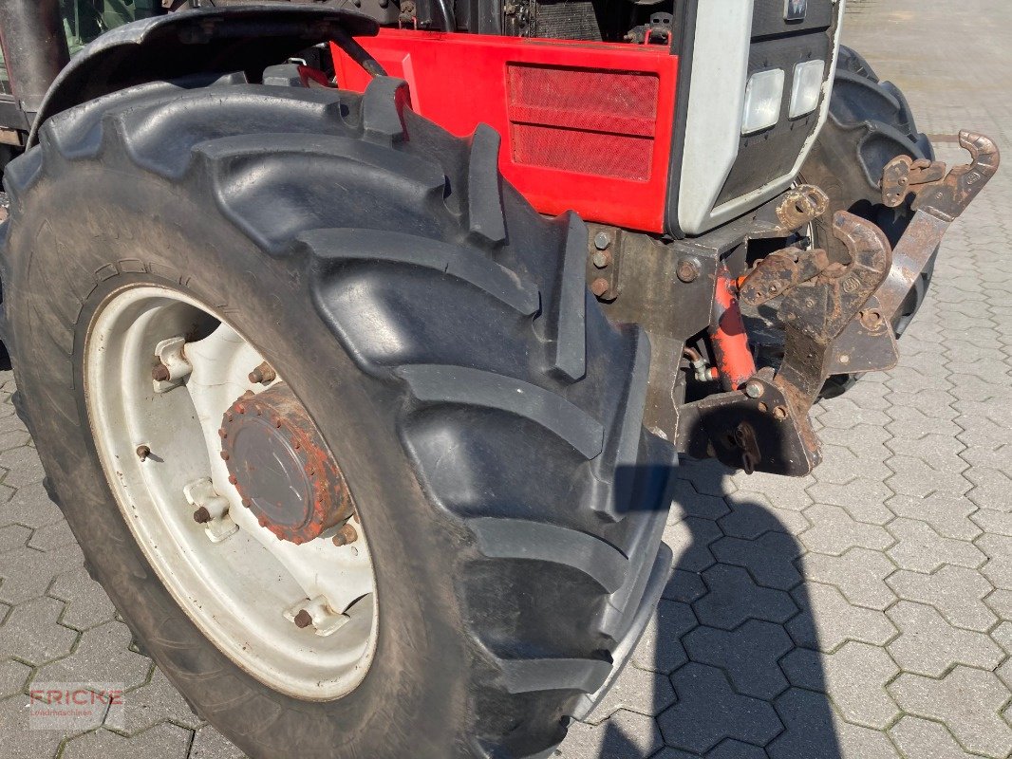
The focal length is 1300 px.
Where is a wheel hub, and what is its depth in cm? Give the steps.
Pixel: (284, 466)
Opposite edges: (243, 395), (322, 532)
Size in the image = √((322 - 243)² + (532 - 395)²) = 158 px
Actual size ≈ 23.5 cm
Distance from the camera = focal length · actual size / size in the image = 1300 · 23.5 / 158 = 193.4 cm
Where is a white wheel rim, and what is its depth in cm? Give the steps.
Pixel: (169, 531)
Opposite edges: (105, 304), (333, 698)
Size in the image = √((333 - 105)² + (698 - 304)²) = 455 px
Actual size ≈ 75.3 cm
Distance from the camera = focal length · actual size / size in the image = 1300 · 75.3 / 455 = 215.1 cm
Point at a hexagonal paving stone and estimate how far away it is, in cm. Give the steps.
Pixel: (937, 642)
Opposite edges: (886, 612), (1000, 661)
Size in the image = √((1000 - 886)² + (661 - 612)²) = 124 px
Actual size ≈ 23.4 cm
Distance from the camera = focal length · actual size / size in the image = 1300 · 23.4 / 124 = 245.3 cm
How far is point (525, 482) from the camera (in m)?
1.692
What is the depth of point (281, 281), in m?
1.701
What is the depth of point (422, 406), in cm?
164.4
